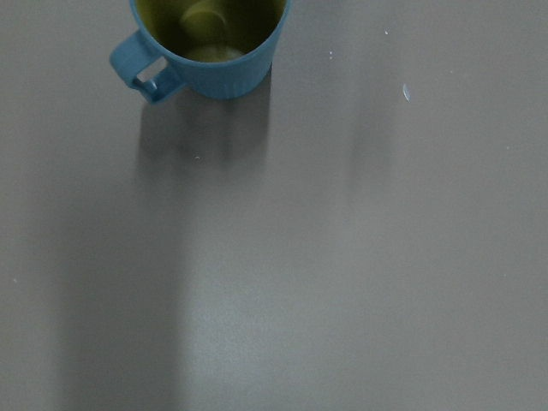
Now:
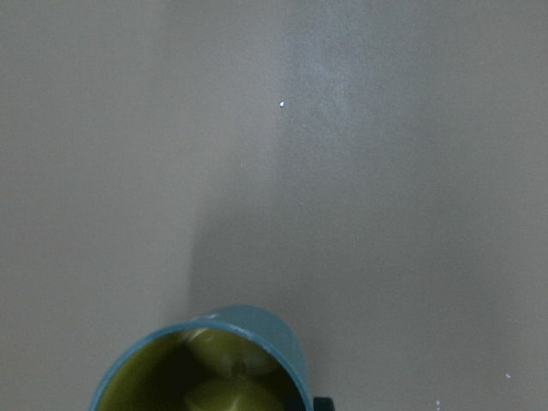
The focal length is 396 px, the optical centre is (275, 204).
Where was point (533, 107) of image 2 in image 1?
out of view
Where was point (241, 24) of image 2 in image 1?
out of view
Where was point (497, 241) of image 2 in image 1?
out of view
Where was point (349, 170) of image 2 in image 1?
out of view
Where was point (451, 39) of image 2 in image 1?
out of view
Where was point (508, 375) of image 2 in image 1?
[387, 33]
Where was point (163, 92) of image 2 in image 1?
out of view
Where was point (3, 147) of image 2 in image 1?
out of view
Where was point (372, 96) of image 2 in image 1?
out of view
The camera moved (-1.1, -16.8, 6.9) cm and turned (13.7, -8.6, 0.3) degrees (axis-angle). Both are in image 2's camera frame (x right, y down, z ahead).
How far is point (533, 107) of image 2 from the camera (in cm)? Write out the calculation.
Same point in image 1: out of view, so can't triangulate
Depth ≈ 27.6 cm
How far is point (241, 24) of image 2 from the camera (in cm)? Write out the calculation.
Same point in image 1: out of view, so can't triangulate
Depth ≈ 29.9 cm
